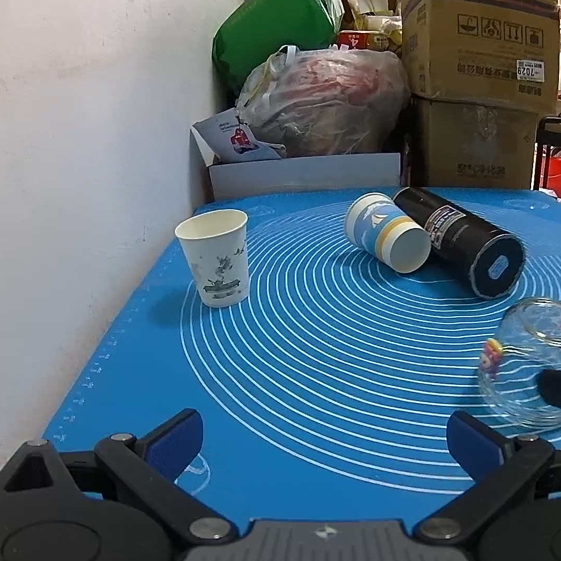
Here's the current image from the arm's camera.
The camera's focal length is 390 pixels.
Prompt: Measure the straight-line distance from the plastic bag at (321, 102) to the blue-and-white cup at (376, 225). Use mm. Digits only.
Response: 440

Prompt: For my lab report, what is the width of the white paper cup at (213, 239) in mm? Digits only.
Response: 55

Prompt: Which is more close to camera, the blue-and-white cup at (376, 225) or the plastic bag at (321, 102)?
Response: blue-and-white cup

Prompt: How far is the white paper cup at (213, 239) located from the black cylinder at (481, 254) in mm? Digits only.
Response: 236

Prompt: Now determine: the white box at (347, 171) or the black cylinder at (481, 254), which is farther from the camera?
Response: white box

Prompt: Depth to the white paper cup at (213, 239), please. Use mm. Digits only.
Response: 327

